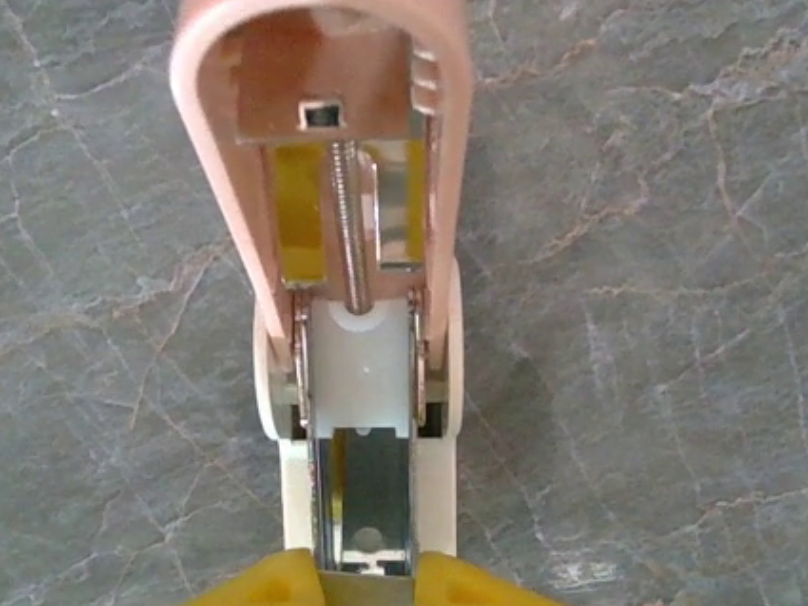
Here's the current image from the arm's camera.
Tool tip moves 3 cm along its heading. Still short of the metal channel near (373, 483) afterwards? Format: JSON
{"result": false}
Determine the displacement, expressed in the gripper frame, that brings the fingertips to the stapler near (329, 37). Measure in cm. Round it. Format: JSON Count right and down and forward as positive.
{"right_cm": 0, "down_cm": -7, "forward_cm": -1}
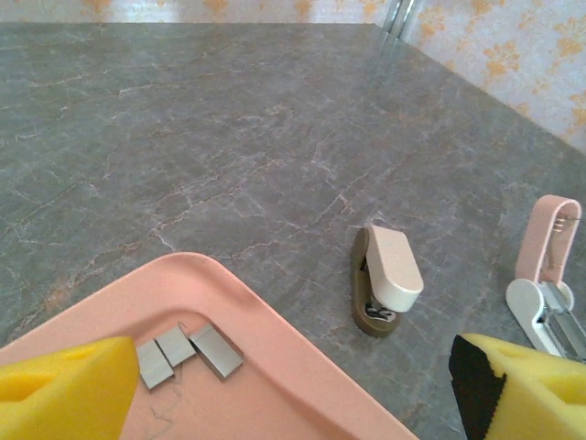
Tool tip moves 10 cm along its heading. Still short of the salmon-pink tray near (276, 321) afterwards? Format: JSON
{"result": false}
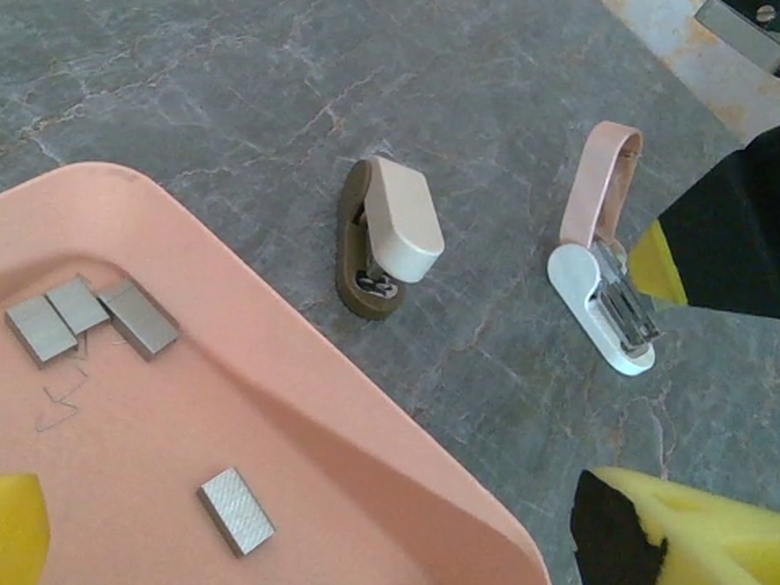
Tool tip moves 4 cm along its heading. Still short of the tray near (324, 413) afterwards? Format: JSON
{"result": true}
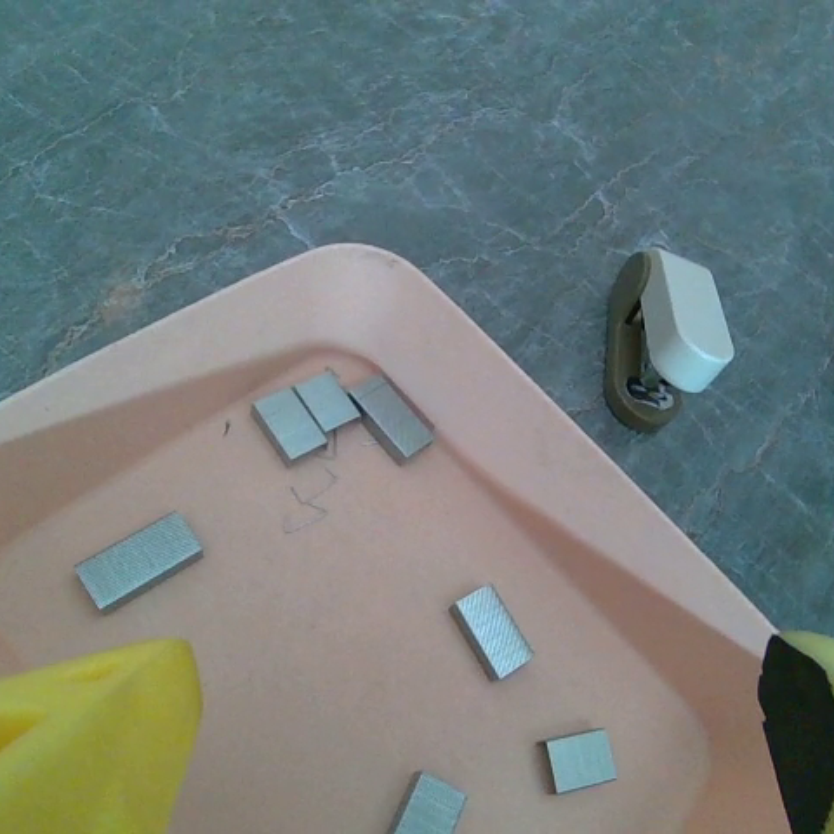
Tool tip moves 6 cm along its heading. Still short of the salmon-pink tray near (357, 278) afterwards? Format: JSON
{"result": true}
